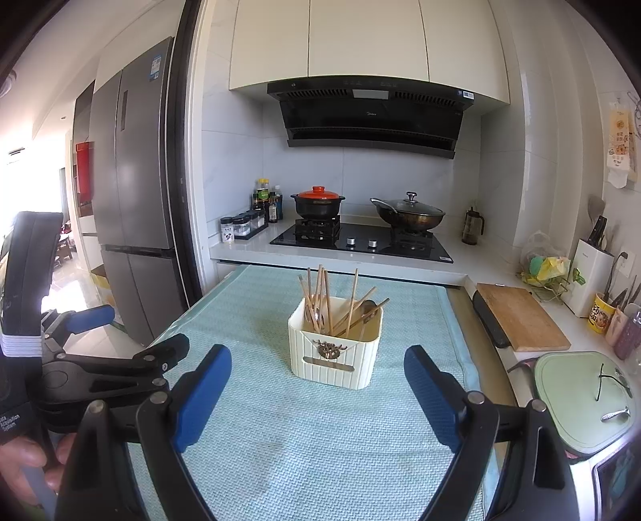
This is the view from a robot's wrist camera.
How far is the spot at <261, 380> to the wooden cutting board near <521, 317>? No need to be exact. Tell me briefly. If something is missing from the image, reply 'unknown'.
Just about 0.66 metres.

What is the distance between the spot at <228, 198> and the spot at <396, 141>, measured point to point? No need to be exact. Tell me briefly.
It comes to 0.87 metres.

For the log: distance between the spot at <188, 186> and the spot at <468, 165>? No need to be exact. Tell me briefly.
Best guess: 1.38 metres.

